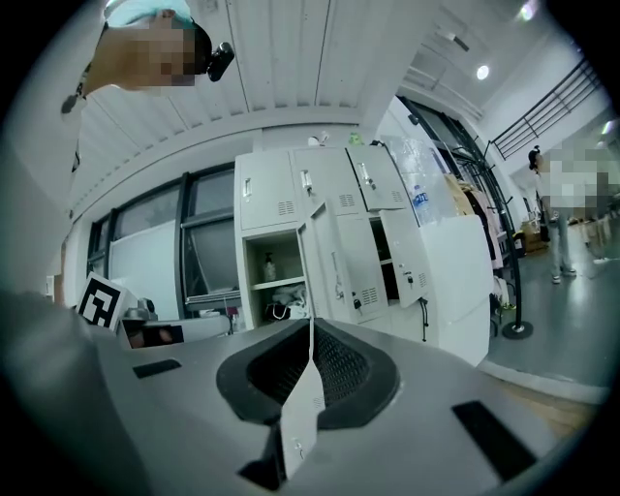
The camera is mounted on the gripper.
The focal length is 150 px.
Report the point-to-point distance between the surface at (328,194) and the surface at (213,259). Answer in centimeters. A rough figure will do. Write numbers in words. One hundred thirty-four centimetres.
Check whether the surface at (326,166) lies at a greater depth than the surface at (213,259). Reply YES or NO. NO.
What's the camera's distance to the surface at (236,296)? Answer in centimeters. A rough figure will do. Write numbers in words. One hundred seventeen centimetres.
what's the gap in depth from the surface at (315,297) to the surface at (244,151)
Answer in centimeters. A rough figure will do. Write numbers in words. Eighty-three centimetres.
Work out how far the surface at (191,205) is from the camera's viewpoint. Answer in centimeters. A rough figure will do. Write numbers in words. One hundred thirty-nine centimetres.
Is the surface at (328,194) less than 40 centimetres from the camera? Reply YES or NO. NO.
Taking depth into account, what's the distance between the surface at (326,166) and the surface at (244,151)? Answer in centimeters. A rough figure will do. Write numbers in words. One hundred twenty-four centimetres.
